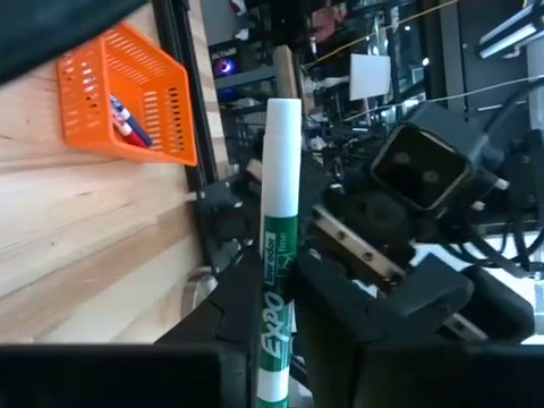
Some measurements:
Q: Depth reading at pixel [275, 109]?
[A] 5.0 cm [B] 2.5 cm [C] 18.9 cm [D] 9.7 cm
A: D
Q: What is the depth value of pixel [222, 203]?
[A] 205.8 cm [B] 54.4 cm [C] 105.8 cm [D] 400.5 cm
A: B
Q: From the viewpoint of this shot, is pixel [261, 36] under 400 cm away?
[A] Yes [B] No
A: A
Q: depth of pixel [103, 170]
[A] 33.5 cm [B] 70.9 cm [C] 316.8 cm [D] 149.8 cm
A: A
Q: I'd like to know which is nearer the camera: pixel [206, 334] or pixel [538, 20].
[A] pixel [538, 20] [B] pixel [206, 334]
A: B
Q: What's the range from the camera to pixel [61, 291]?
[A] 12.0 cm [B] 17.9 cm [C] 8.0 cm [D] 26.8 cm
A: D
